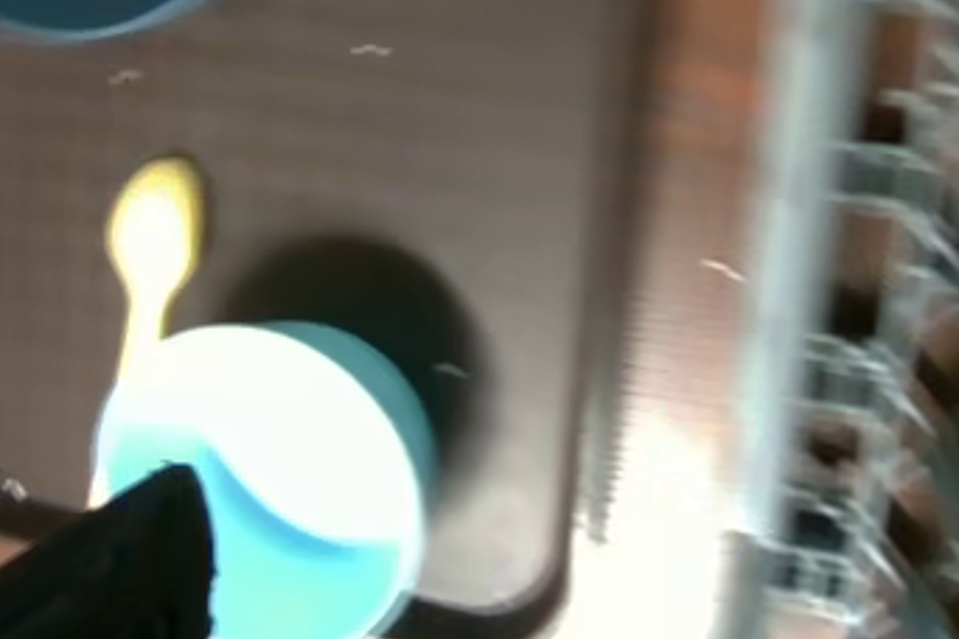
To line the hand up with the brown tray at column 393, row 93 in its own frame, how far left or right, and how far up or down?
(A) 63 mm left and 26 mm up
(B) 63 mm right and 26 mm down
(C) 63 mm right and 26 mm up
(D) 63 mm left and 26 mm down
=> D
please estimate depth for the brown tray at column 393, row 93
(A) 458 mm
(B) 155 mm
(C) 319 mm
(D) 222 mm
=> C
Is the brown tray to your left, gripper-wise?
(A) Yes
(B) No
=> A
